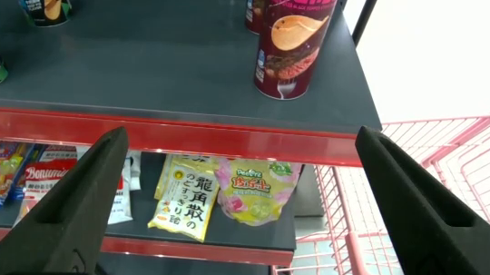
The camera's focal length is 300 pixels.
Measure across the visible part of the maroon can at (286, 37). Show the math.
Real size ≈ 6.0 cm
Opposite edges: (261, 34), (321, 43)
Apparent size = √((321 - 261)² + (43 - 34)²) = 61 px
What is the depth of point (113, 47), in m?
0.41
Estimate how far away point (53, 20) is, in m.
0.43
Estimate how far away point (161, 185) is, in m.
0.73
